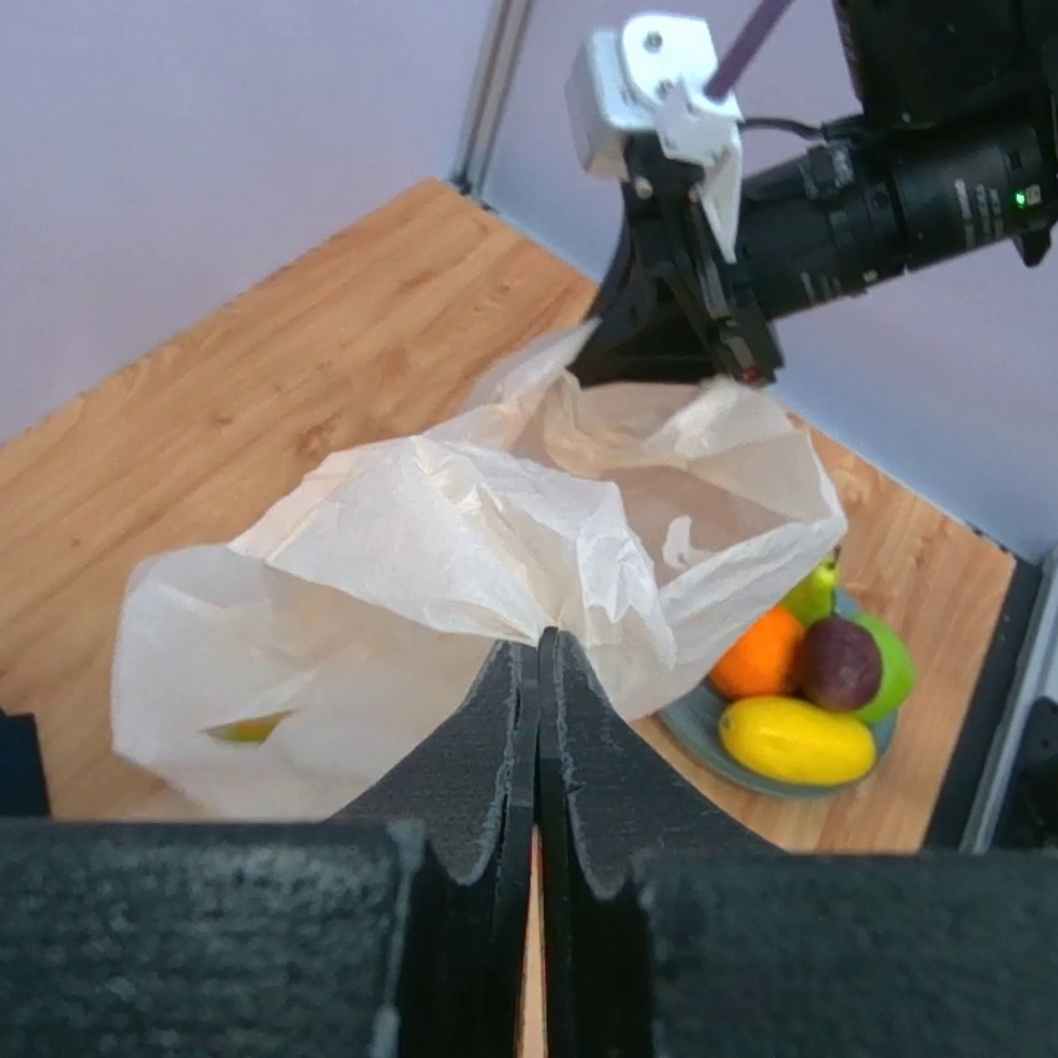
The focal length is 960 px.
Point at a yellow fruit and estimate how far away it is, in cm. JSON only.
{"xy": [807, 747], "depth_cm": 64.1}
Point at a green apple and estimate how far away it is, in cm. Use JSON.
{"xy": [820, 604], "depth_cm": 68.9}
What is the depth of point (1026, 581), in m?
0.91
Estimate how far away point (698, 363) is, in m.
0.40
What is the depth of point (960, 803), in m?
0.74
